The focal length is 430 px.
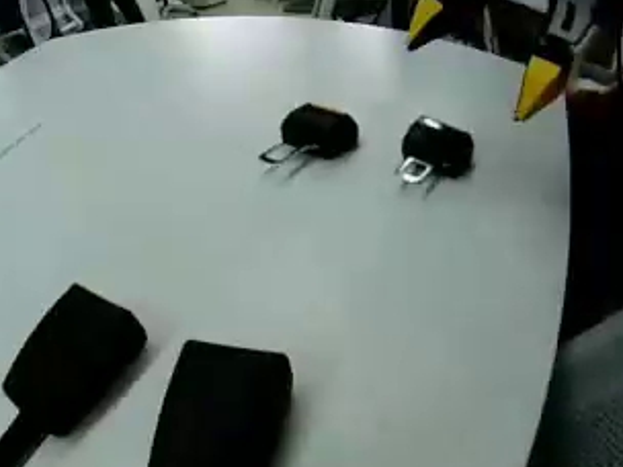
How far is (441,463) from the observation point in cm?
15.8

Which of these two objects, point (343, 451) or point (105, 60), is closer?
point (343, 451)

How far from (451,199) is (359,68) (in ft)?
0.666

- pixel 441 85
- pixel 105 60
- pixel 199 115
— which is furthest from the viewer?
pixel 105 60

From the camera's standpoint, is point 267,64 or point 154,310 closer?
point 154,310

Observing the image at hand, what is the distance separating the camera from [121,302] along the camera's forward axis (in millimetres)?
203

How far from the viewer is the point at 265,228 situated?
0.245 m

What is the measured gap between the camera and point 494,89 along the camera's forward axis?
0.425 meters

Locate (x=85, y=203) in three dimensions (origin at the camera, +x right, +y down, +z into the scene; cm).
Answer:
(-14.5, -2.6, 25.9)

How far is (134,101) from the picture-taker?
0.362 metres

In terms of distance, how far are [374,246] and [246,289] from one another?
2.94 inches

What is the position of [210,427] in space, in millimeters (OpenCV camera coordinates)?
(-34, 67, 136)

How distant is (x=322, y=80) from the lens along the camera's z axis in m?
0.389

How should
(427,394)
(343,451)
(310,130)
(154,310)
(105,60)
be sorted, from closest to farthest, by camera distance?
(343,451), (427,394), (154,310), (310,130), (105,60)

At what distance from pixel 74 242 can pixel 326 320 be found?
0.509 feet

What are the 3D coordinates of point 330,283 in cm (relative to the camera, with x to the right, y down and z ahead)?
(1.0, 2.5, 21.9)

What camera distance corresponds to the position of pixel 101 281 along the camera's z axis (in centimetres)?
21.3

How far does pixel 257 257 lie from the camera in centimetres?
22.8

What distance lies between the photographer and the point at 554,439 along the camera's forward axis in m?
0.172

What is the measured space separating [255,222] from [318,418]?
12.0 cm

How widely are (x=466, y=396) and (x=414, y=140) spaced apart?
0.575 feet

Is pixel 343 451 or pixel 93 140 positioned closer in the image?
pixel 343 451

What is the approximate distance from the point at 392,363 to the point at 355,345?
1.9cm
